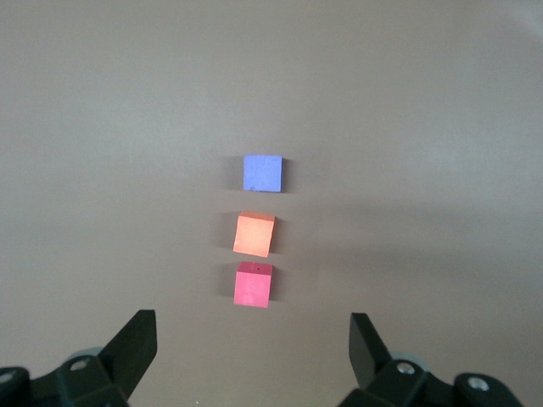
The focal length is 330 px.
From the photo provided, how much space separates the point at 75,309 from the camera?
645 mm

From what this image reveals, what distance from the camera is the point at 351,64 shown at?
57.3 cm

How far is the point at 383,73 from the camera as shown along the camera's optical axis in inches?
22.58

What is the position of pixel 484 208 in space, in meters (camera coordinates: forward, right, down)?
(0.596, 0.385, 0.002)

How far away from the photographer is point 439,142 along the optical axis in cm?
58.5

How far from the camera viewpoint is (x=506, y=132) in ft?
1.899

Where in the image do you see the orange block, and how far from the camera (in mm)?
(254,232), 558 mm

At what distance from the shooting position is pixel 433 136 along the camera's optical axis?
58.4 centimetres

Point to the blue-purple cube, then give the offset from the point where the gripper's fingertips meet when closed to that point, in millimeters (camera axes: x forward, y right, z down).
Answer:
(263, 174), offset (379, -7, -116)

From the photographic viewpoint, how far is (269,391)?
0.653m

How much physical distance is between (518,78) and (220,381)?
788 mm

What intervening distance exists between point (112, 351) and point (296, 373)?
60.8cm

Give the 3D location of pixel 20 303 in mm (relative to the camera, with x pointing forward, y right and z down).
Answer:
(646, -502, 190)

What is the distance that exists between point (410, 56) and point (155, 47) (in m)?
0.448

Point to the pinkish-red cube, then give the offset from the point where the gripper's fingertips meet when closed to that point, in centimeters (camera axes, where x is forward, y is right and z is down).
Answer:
[253, 283], offset (40.2, -2.6, 6.9)

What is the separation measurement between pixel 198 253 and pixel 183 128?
23.4 centimetres

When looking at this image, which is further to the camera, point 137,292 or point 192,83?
point 137,292

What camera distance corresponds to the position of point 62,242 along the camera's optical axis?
629 millimetres
